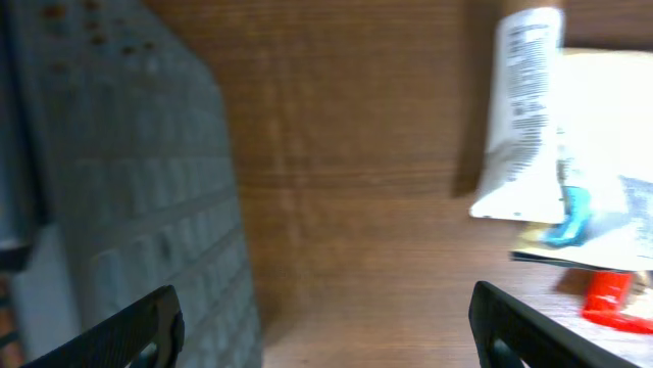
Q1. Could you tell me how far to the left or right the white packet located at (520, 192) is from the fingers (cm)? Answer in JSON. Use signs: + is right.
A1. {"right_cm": 17.5}

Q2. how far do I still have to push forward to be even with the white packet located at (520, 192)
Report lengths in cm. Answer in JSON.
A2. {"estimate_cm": 19.4}

